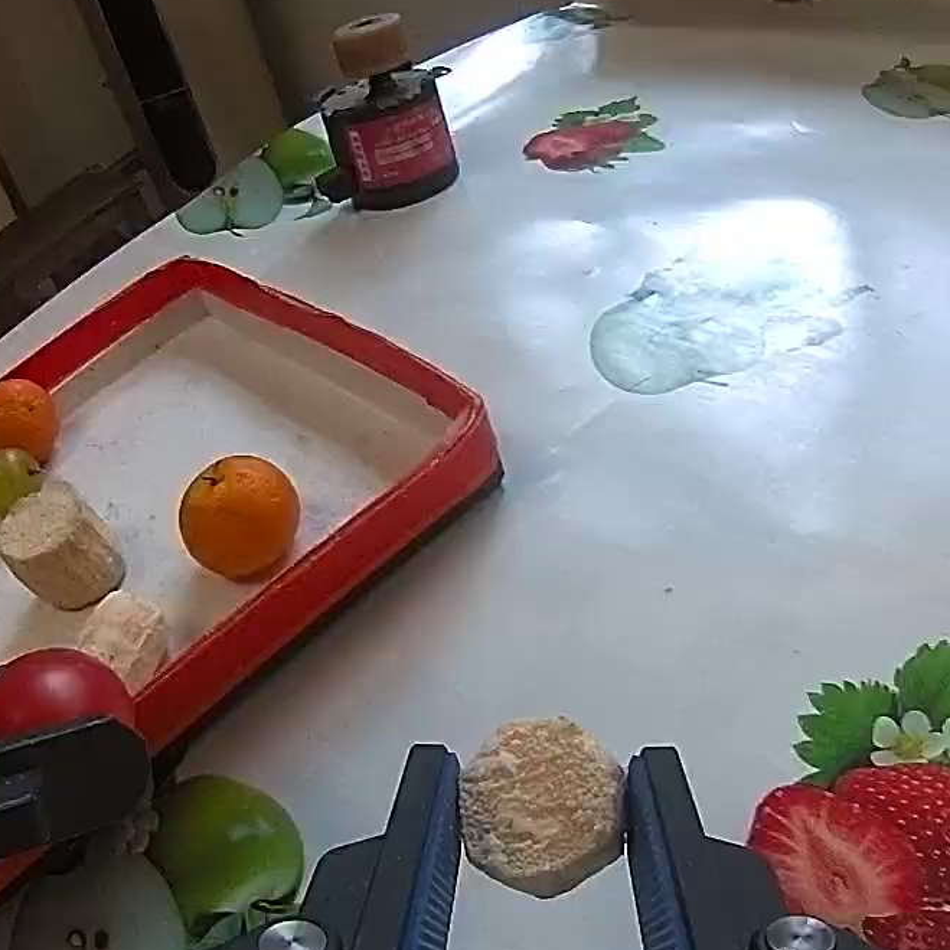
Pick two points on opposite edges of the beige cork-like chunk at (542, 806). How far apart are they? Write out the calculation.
Actual size ≈ 2.4 cm
Endpoints: (542, 718), (542, 897)
Apparent size = 897 − 718 = 179 px
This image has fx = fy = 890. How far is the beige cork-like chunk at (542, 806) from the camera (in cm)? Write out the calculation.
Depth = focal length × actual size / apparent size = 890 × 2.4 / 179 = 11.9 cm
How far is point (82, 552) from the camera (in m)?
0.244
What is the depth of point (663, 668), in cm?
21.2
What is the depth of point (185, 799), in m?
0.209
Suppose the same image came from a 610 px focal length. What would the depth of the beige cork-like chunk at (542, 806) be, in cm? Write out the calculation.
Depth = focal length × actual size / apparent size = 610 × 2.4 / 179 = 8.2 cm
